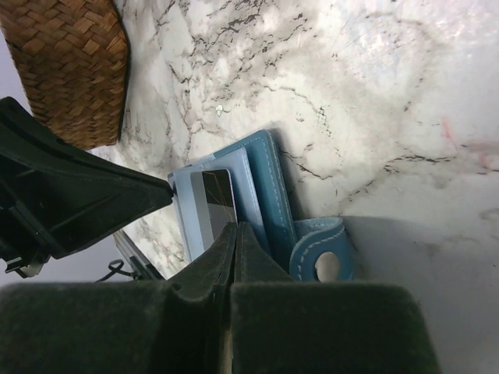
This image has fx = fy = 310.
[request] Which way — right or left — should the gripper move to line up with the thin credit card?
[reply] Left
[request] Someone wants to drag the thin credit card to the woven basket near (68, 47). Do they drag it right or left in the picture?
[reply] Left
[request] Is advancing the gripper 230 mm enough to take its fingertips past the woven basket near (68, 47)?
[reply] Yes
[request] relative to the thin credit card, is the woven basket near (68, 47) down or up in the photo
[reply] Up
